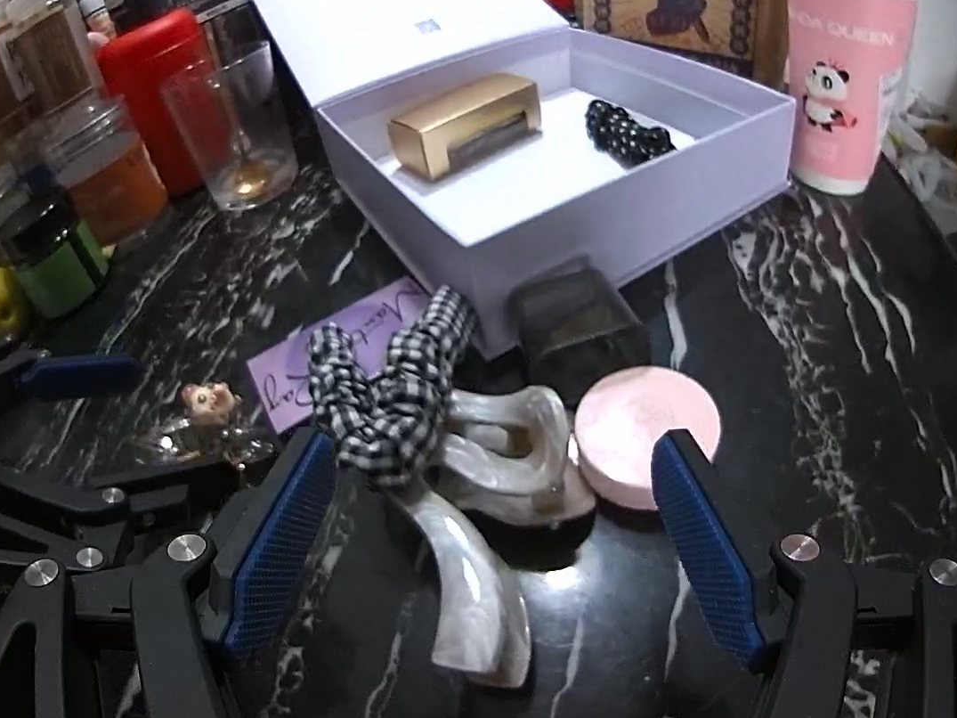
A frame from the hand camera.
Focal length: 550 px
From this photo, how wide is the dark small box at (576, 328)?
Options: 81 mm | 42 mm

42 mm

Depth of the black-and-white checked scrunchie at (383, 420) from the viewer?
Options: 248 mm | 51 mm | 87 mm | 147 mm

147 mm

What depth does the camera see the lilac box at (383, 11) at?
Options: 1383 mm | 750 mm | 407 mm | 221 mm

407 mm

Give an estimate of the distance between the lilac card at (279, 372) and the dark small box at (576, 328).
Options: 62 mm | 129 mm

129 mm

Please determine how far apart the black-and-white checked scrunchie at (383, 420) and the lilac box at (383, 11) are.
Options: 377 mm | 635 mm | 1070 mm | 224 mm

377 mm

